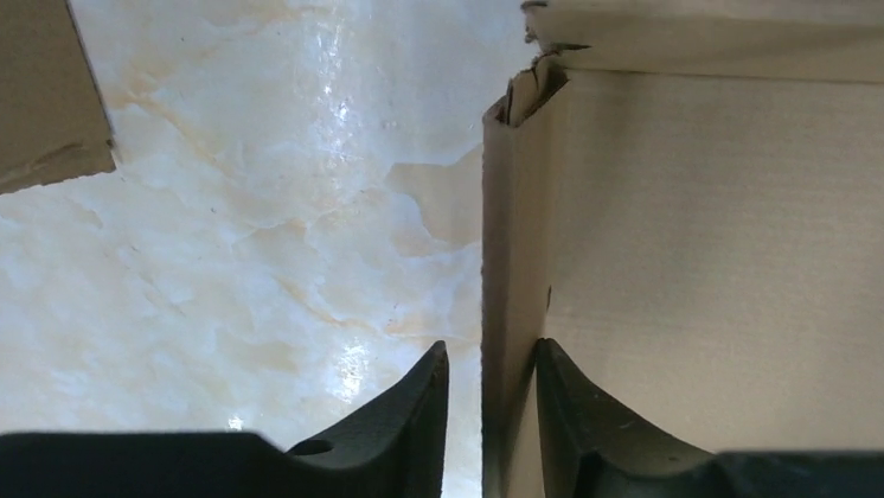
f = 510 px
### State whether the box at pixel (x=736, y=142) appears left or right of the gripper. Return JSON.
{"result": "right"}

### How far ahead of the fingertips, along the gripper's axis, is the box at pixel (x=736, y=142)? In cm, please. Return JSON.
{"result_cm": 2.9}

